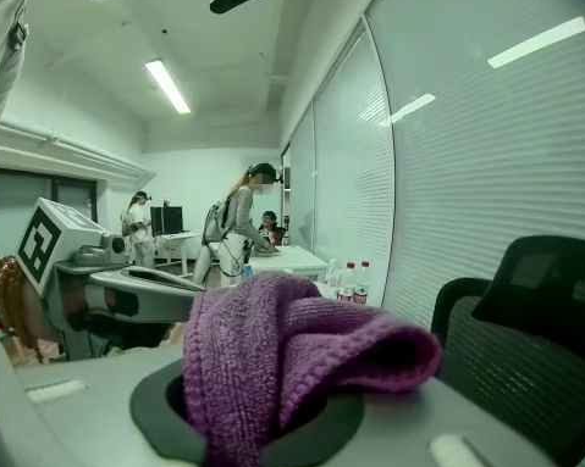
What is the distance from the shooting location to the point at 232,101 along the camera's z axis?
10.832 ft

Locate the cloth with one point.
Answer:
(283, 344)

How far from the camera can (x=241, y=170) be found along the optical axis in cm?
389.5

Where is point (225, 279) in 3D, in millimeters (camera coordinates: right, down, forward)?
(-588, 415, 1525)

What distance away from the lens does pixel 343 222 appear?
1.408 meters

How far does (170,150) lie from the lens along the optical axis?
3.465 metres

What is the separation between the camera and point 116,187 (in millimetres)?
2689

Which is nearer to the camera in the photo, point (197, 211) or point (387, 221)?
point (387, 221)

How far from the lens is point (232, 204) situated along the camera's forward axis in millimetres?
1434

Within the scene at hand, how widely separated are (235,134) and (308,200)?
2.805 meters

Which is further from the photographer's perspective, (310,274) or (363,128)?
(310,274)

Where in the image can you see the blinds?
[534, 44]

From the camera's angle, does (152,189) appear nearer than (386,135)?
No

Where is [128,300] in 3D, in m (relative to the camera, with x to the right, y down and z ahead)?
(-0.128, 0.054, 0.105)

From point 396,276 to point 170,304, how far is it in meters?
0.982

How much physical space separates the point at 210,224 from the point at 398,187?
141.7 centimetres

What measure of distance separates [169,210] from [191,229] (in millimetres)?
943

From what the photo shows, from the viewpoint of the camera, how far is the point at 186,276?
303.4 cm

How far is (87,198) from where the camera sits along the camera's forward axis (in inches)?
84.27
